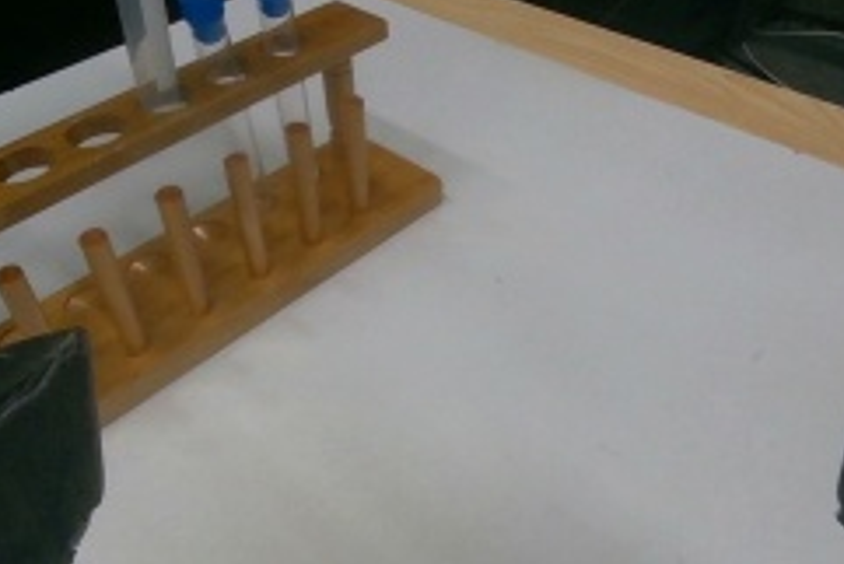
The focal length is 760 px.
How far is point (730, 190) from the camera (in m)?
0.376
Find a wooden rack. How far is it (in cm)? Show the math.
Position in the image: (166, 299)
Edge pixels: (77, 117), (188, 366)
Apparent span = sqrt((188 - 77)**2 + (366 - 117)**2) = 273 px
Physical span ~ 10.4 cm
Distance from the camera = focal length * physical span / apparent span = 760 * 10.4 / 273 = 29.0 cm
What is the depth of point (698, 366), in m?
0.297
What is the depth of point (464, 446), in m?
0.276
